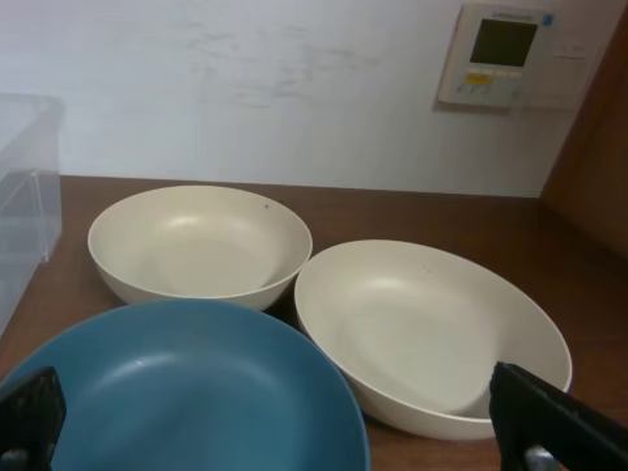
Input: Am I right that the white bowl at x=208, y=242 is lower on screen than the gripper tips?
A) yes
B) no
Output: B
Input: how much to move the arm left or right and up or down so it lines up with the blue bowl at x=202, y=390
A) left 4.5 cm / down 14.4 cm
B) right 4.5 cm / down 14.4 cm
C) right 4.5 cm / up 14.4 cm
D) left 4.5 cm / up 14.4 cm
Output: A
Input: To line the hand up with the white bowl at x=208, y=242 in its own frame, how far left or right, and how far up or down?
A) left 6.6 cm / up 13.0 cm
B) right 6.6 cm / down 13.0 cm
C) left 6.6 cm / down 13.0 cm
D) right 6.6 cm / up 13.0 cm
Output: C
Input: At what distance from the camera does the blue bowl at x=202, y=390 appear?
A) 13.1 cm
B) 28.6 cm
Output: B
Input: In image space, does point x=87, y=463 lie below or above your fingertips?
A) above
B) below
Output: B
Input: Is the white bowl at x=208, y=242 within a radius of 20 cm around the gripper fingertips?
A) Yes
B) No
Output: B
